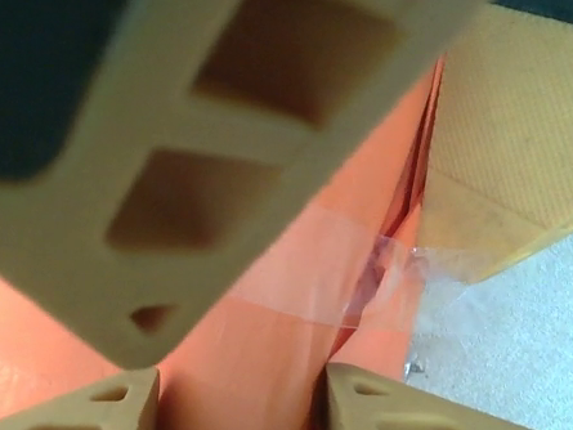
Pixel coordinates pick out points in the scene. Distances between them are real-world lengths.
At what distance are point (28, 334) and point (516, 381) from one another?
0.125 meters

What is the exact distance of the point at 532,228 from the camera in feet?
0.358

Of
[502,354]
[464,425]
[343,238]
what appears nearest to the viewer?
[464,425]

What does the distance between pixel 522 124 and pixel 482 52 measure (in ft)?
0.061

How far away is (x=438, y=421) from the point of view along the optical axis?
74 millimetres

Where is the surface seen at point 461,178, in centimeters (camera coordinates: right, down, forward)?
(3.9, -0.8, 11.8)

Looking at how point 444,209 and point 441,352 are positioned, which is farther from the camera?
point 441,352

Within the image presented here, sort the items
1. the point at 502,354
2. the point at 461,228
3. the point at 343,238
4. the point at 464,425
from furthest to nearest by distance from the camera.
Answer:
1. the point at 502,354
2. the point at 461,228
3. the point at 343,238
4. the point at 464,425

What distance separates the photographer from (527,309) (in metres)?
0.147

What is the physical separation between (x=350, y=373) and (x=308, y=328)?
0.036 feet

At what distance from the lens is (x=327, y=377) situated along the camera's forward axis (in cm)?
8.5

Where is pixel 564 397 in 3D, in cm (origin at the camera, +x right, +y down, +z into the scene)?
(7.1, 4.7, 13.6)

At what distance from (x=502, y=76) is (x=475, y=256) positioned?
40 mm

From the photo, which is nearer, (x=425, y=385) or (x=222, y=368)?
(x=222, y=368)

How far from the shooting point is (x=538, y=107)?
10.7 cm

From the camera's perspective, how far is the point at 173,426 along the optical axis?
0.085 m

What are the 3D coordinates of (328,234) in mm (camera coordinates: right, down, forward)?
(7, 4, 93)

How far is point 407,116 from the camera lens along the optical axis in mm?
109

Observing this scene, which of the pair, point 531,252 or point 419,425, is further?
point 531,252

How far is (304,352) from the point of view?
84 mm

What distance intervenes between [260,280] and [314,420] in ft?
0.084

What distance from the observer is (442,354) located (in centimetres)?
14.9

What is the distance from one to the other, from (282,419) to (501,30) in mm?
91
